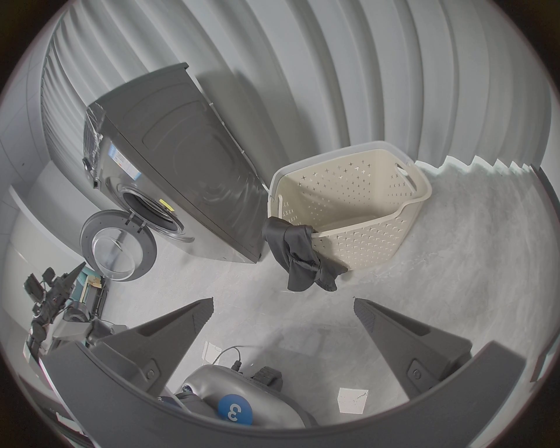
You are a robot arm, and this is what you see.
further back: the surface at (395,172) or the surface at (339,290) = surface at (339,290)
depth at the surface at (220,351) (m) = 0.54
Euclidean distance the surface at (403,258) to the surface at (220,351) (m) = 0.87
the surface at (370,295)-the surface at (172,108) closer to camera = surface at (172,108)
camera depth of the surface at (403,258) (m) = 0.47
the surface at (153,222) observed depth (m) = 0.63
